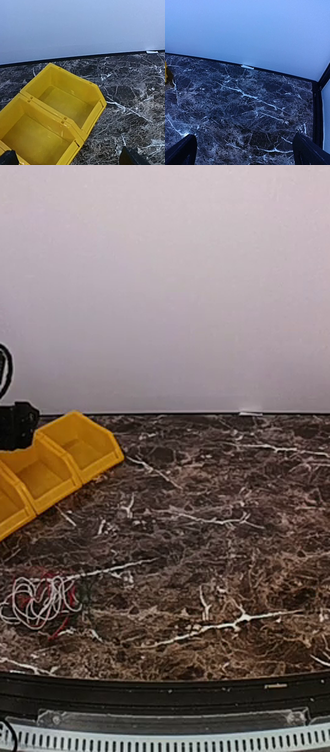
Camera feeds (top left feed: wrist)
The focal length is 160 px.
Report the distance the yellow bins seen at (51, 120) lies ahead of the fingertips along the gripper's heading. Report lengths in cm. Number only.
19
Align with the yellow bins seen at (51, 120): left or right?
left
